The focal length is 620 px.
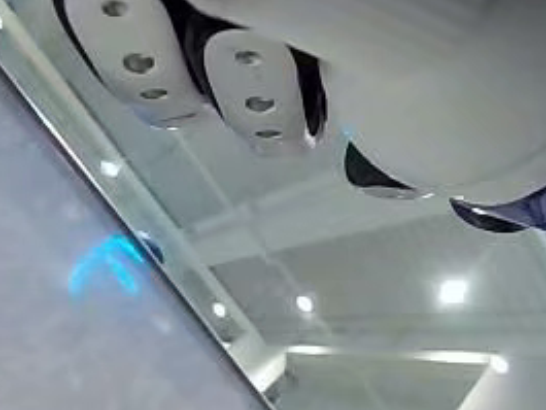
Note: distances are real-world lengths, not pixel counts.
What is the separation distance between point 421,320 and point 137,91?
419 mm

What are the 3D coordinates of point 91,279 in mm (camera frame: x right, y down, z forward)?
(-102, 43, 403)

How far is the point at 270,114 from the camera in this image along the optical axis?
0.110m

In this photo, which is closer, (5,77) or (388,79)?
(388,79)

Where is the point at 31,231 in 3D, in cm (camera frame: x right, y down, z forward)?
(-13.2, 1.4, 39.4)

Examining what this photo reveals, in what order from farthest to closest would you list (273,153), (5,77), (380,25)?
1. (5,77)
2. (273,153)
3. (380,25)

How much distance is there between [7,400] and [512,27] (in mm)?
365

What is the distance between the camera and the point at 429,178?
0.297 feet

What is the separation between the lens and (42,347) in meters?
0.384

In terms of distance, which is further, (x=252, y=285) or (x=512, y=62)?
(x=252, y=285)

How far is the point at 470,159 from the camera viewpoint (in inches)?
3.29

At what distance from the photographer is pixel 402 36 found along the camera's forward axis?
0.218 feet

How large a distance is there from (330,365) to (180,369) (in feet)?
0.344

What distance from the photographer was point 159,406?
0.404 meters

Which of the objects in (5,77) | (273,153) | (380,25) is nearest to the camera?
(380,25)

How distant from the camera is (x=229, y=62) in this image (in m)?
0.097

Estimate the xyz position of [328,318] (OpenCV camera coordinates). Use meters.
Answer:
(0.041, 0.083, 0.461)

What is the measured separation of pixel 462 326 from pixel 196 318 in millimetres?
218

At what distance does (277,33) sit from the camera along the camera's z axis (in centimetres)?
6.7

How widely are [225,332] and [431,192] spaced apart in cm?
35.1

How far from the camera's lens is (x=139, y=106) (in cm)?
11.3

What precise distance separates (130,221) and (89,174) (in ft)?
0.123

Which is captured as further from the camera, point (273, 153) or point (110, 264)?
point (110, 264)
